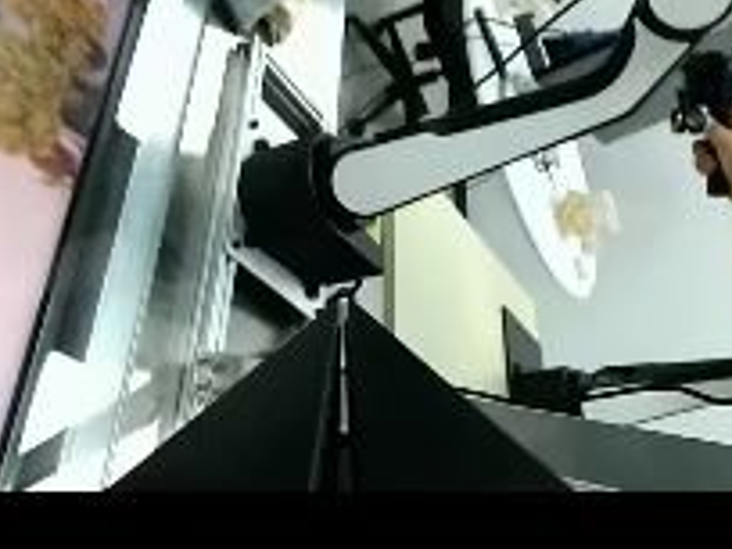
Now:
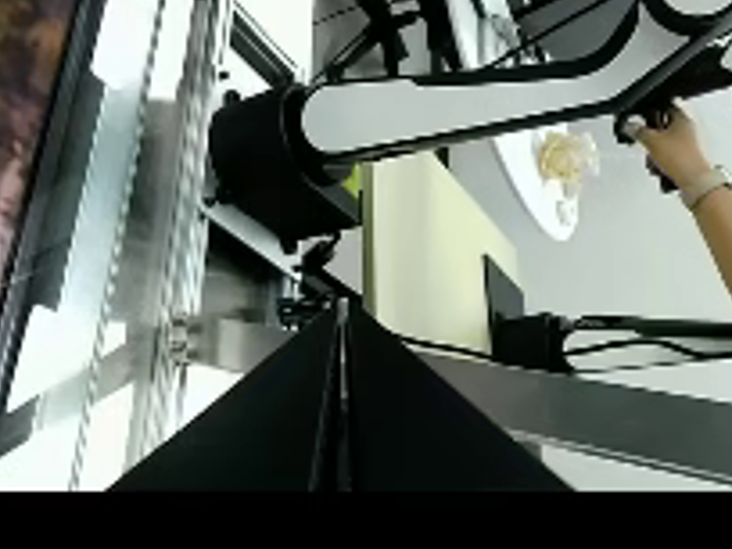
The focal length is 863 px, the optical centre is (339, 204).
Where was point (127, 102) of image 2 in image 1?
[162, 145]
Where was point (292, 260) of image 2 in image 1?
[314, 304]
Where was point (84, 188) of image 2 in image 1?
[119, 228]
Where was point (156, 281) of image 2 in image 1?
[182, 321]
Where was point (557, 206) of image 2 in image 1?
[576, 263]
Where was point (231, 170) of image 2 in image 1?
[258, 214]
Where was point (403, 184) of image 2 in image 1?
[424, 236]
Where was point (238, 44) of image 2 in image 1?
[268, 95]
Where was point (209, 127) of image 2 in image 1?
[239, 173]
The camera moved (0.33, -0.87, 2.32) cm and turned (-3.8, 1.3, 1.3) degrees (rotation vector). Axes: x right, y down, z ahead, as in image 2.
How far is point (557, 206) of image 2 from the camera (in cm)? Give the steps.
In image 1: (576, 263)
Lens distortion: small
Corrected for the turn = (576, 263) rotated by (3.8, -1.3, -1.3) degrees = (555, 200)
Shift in y = 200 - 206 = -6 px, too small to triangulate
Depth ≈ 181.0 cm
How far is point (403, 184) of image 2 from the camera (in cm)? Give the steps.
In image 1: (424, 236)
Lens distortion: small
Corrected for the turn = (424, 236) rotated by (3.8, -1.3, -1.3) degrees = (404, 177)
Shift in y = 177 - 184 = -7 px, too small to triangulate
Depth ≈ 100.2 cm
